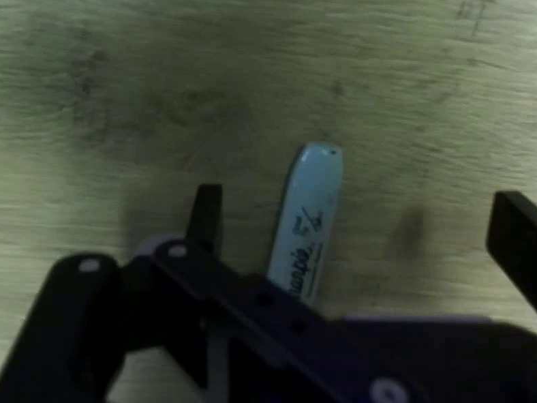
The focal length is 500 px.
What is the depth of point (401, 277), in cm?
22.2
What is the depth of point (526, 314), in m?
0.242
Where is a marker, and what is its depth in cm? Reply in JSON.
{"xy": [309, 221], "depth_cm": 19.5}
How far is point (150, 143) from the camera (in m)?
0.182
